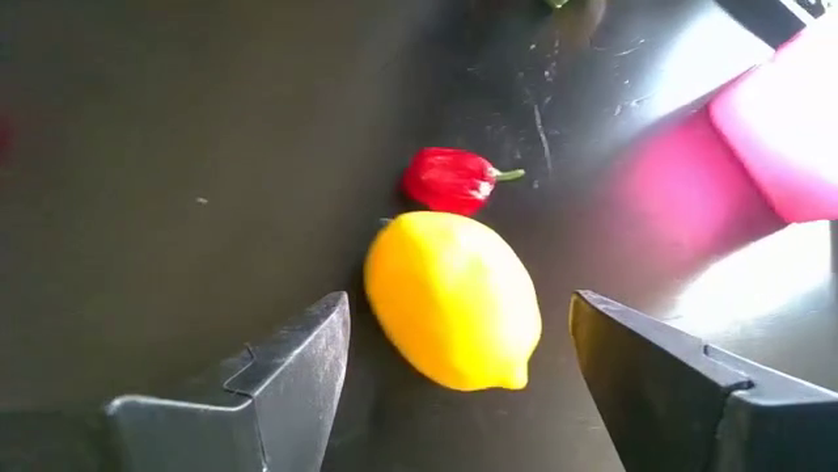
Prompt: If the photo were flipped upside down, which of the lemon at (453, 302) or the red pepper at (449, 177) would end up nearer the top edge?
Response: The lemon

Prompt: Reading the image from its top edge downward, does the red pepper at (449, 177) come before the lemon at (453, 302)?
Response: Yes

